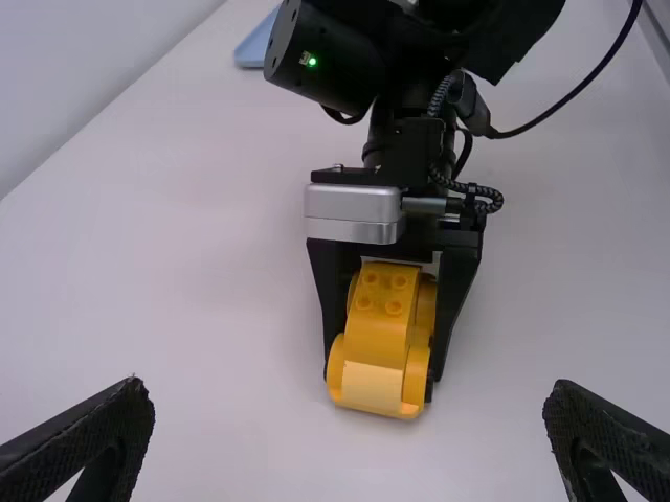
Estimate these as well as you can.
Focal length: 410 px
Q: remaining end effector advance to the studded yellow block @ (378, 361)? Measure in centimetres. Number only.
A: 10.0
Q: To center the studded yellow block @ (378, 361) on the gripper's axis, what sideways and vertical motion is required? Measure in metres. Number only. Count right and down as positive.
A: (0.018, 0.074)
